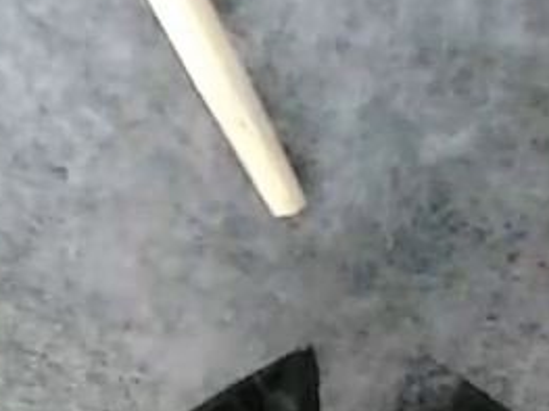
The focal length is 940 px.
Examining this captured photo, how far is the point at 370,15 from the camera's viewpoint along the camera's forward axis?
0.104 metres

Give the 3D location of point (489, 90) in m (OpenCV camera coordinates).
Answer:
(0.024, -0.013, 0.105)

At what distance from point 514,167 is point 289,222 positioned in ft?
0.100

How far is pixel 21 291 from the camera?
0.467 feet

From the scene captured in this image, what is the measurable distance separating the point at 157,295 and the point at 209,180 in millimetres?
23

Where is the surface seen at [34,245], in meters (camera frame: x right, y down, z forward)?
(-0.033, 0.006, 0.137)

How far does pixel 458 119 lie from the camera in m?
0.108

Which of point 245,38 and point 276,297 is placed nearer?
point 245,38

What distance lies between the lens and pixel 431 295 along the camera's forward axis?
0.123m

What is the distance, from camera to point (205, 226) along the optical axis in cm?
12.7

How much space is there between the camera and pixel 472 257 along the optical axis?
118 mm

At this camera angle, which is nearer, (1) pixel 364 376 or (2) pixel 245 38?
(2) pixel 245 38

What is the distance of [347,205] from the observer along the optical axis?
0.119 metres

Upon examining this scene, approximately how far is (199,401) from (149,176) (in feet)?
0.134

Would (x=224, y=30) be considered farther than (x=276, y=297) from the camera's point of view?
No

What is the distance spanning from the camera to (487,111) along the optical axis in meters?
0.106

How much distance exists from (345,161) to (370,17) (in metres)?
0.019

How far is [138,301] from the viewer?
0.453 ft

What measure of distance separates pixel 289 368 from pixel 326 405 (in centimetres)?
1.3

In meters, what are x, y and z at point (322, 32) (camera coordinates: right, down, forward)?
(0.005, -0.019, 0.106)
